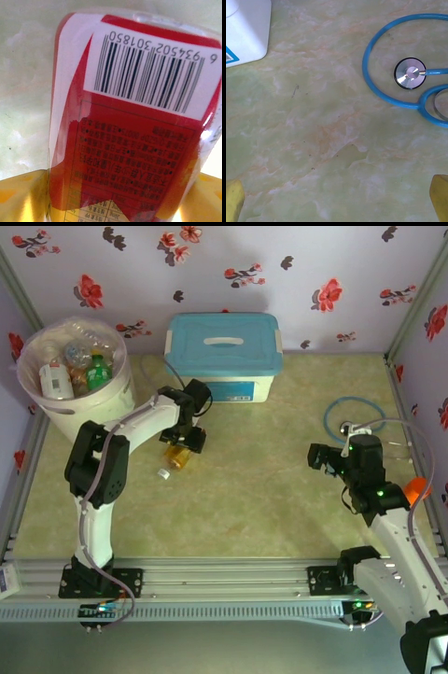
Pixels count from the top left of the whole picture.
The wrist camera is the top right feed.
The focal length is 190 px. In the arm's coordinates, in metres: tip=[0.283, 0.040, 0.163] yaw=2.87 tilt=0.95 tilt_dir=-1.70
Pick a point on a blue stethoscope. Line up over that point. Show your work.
Blue stethoscope: at (410, 73)
Going straight down, the gripper lands at: (363, 202)
Offset right in the picture ≈ 0.084 m
Offset up in the picture ≈ 0.160 m
Picture right, in the arm's axes = (cos(yaw), sin(yaw)) = (cos(2.87), sin(2.87)) = (-0.963, 0.268)
Picture up, in the arm's axes = (-sin(yaw), cos(yaw)) = (-0.268, -0.963)
Move = offset right · picture right + offset up · picture up = 0.084 · (-0.963, 0.268) + 0.160 · (-0.268, -0.963) = (-0.124, -0.132) m
Goal = tip + move = (0.283, 0.040) + (-0.124, -0.132) = (0.159, -0.092) m
Length of the move = √((-0.124)² + (-0.132)²) = 0.181 m
Lined up to begin with (within 0.02 m)? 0.181 ≥ 0.02, so no
